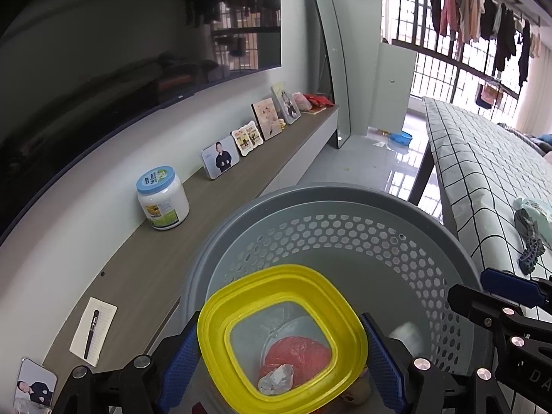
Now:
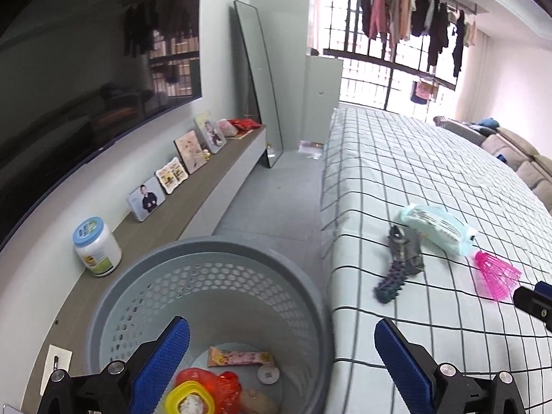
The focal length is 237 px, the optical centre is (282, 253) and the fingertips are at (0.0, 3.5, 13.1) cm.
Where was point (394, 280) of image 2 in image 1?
[532, 254]
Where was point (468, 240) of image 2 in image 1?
out of view
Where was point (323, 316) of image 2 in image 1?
[479, 281]
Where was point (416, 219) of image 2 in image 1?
[532, 208]
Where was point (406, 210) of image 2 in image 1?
[521, 199]
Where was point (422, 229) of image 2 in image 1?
[537, 218]
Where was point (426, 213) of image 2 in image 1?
[538, 205]
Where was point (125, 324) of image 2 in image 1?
[234, 274]
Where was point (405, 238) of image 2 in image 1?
[533, 221]
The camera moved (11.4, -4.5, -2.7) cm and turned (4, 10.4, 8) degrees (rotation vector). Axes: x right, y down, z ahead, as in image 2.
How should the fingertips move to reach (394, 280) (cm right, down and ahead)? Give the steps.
Match in image 1: (532, 254)
Lens distortion: too large to triangulate
Depth ~ 20.0 cm
Right of the camera ~ 10.4 cm
Down from the camera ~ 2.5 cm
Offset = (right, down, depth) - fingertips = (10.4, 2.5, 20.0) - (0.0, 3.5, 13.1) = (10.4, -1.0, 6.9) cm
Between the fingers? no
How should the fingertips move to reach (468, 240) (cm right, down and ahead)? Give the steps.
Match in image 1: out of view, so can't triangulate
Depth ~ 22.2 cm
Right of the camera ~ 22.7 cm
Down from the camera ~ -1.5 cm
Offset = (right, down, depth) - fingertips = (22.7, -1.5, 22.2) - (0.0, 3.5, 13.1) = (22.7, -5.0, 9.1) cm
Between the fingers? no
